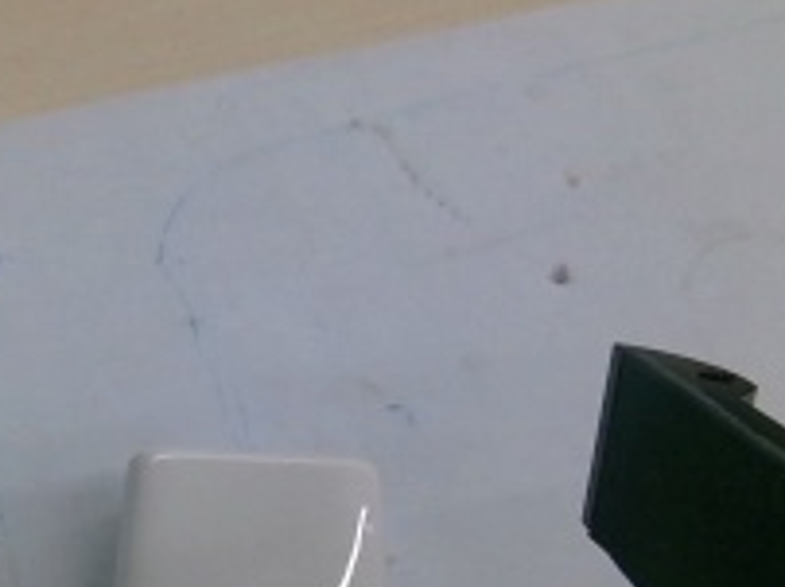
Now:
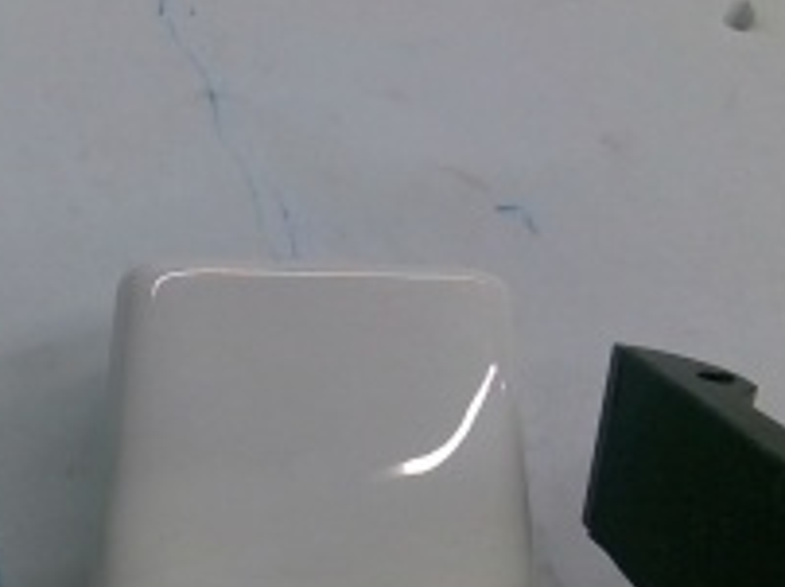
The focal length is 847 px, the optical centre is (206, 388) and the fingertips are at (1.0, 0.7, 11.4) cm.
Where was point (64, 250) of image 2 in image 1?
[88, 428]
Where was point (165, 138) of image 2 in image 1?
[160, 351]
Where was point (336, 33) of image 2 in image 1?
[281, 279]
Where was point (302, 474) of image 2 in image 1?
[242, 586]
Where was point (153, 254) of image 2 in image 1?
[151, 435]
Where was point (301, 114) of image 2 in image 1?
[255, 337]
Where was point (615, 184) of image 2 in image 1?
[470, 391]
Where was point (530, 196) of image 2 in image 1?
[411, 398]
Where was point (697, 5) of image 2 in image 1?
[529, 266]
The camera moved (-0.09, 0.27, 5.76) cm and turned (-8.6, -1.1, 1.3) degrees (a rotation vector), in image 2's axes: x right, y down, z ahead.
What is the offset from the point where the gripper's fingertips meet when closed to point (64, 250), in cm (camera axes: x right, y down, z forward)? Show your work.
In image 1: (88, 428)
Lens distortion: small
Corrected for the turn = (88, 428) rotated by (8.6, 1.1, -1.3) degrees = (104, 303)
Parallax in y = 303 - 250 = 53 px
Pixels from centre = 303 - 388 = -85 px
Depth = (focal length * move down - pixels from centre * move ahead) / parallax = (847 * 0.27 - (-85) * 5.76) / 53 = (228.69 - (-489.6)) / 53 = 718.29 / 53 = 13.6 cm
Right of the camera = (x - centre x) * depth / focal length = (64 - 206) * 13.6 / 847 = -2.3 cm
Down from the camera = (y - centre y) * depth / focal length = (250 - 388) * 13.6 / 847 = -2.2 cm
Offset = (right, down, depth) - fingertips = (-2.3, -2.2, 13.6) - (1.0, 0.7, 11.4) = (-3.3, -2.9, 2.2) cm
If I closed now, would that point be between the fingertips? no
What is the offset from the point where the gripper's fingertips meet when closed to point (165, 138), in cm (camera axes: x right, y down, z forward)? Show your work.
In image 1: (160, 351)
Lens distortion: small
Corrected for the turn = (160, 351) rotated by (8.6, 1.1, -1.3) degrees = (173, 223)
Parallax in y = 223 - 138 = 85 px
Pixels from centre = 223 - 388 = -165 px
Depth = (focal length * move down - pixels from centre * move ahead) / parallax = (847 * 0.27 - (-165) * 5.76) / 85 = (228.69 - (-950.4)) / 85 = 1179.09 / 85 = 13.9 cm
Right of the camera = (x - centre x) * depth / focal length = (165 - 206) * 13.9 / 847 = -0.7 cm
Down from the camera = (y - centre y) * depth / focal length = (138 - 388) * 13.9 / 847 = -4.1 cm
Offset = (right, down, depth) - fingertips = (-0.7, -4.1, 13.9) - (1.0, 0.7, 11.4) = (-1.7, -4.8, 2.5) cm
If I closed now, would that point be between the fingertips? no
